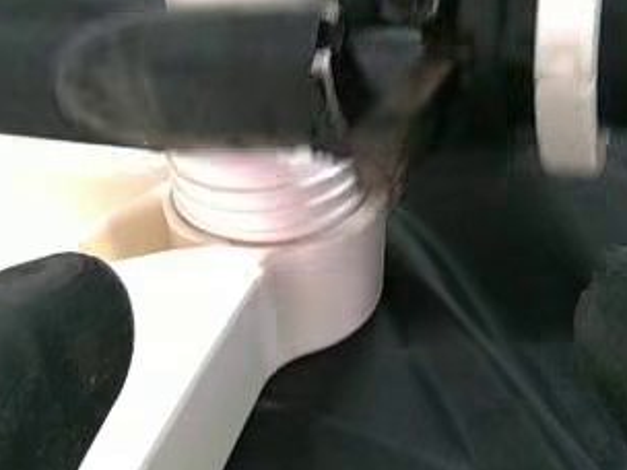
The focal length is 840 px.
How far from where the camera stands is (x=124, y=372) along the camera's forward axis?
9.6cm

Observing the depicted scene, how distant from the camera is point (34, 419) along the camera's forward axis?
70 millimetres

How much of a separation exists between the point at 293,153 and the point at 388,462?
0.255 ft

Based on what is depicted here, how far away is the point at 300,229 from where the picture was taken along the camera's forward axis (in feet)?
0.613

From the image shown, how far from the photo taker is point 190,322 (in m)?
0.170

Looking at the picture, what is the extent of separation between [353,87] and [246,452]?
9.5cm

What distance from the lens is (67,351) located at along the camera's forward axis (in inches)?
3.03

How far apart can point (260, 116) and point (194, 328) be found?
4.6 cm

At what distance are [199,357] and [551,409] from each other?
0.088m

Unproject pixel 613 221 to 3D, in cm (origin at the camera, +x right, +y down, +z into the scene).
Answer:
(8.6, -0.3, 24.6)

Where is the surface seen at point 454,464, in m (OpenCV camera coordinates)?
(0.032, 0.053, 0.192)

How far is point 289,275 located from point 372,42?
0.198 ft

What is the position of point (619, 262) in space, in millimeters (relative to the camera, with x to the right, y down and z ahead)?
(34, 3, 94)

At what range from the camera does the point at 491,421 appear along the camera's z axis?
20.0 cm

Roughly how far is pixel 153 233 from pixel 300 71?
0.254ft

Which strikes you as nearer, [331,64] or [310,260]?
[331,64]

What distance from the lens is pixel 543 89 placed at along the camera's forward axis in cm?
14.4

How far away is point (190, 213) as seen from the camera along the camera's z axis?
19.2 cm

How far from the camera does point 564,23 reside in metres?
0.138
